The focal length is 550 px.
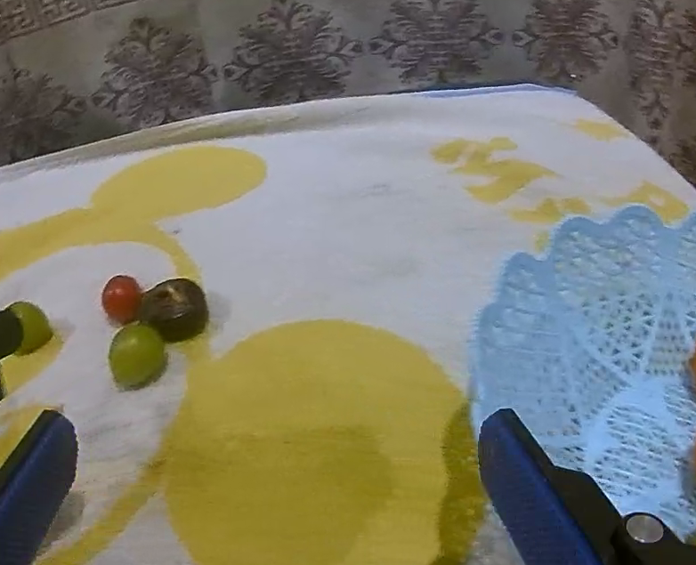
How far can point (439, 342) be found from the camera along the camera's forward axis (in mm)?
260

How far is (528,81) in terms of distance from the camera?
1.893 feet

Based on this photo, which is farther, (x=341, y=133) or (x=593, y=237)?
(x=341, y=133)

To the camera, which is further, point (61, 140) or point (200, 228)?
point (61, 140)

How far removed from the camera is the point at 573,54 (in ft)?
1.860

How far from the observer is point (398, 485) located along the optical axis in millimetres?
204

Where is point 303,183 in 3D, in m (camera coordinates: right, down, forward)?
(-0.032, -0.073, 0.399)

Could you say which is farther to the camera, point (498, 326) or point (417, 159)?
point (417, 159)

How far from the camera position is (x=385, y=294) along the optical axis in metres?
0.292

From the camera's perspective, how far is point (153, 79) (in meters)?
0.541

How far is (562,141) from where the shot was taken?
0.391 metres

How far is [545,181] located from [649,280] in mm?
135

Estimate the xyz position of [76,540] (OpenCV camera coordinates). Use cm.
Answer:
(-11.0, 11.0, 19.0)

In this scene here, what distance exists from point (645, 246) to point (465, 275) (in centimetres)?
10.0

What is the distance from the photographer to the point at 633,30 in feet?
1.577

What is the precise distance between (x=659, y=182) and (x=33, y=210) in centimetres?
50.2

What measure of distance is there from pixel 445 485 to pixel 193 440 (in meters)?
0.112

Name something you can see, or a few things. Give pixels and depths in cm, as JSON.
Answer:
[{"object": "light blue lattice basket", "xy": [591, 301], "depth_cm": 22.4}]
